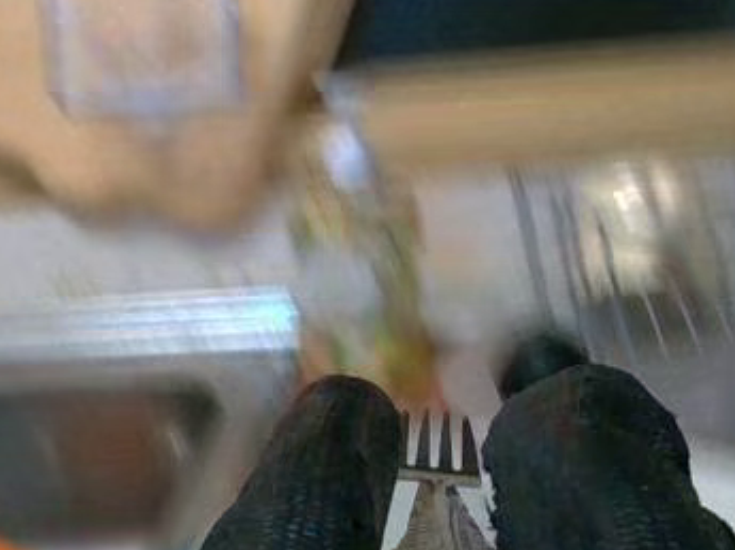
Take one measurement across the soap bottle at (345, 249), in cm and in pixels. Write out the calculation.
Real span ~ 7.6 cm
Opposite edges: (298, 253), (419, 245)
Span in pixels = sqrt((419 - 298)**2 + (253 - 245)**2) = 121 px
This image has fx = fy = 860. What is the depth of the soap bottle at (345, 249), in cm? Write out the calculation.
Depth = focal length * real span / span in pixels = 860 * 7.6 / 121 = 54.0 cm
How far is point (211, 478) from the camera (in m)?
0.43
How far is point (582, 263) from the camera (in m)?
0.53
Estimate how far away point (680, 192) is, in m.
0.48
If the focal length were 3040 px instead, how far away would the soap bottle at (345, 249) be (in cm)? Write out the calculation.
Depth = focal length * real span / span in pixels = 3040 * 7.6 / 121 = 190.9 cm
